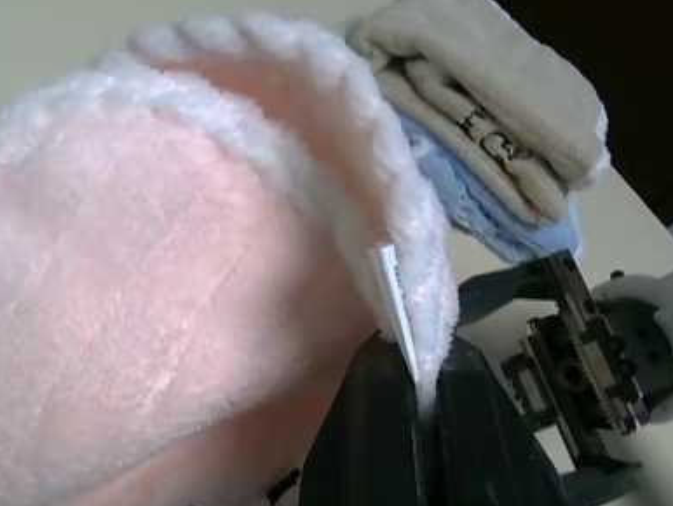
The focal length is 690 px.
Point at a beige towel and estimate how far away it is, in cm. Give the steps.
Position in the image: (516, 114)
Edge pixels: (391, 3), (591, 183)
Size in the image = sqrt((591 - 391)^2 + (183 - 3)^2) = 269 px
True size ≈ 16.1 cm
Distance = focal length * true size / size in the image = 690 * 16.1 / 269 = 41.3 cm
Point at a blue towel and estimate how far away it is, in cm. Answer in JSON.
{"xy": [475, 210], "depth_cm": 43.6}
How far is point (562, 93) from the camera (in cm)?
43.7
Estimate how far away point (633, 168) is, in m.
2.178
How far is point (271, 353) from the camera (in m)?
0.118
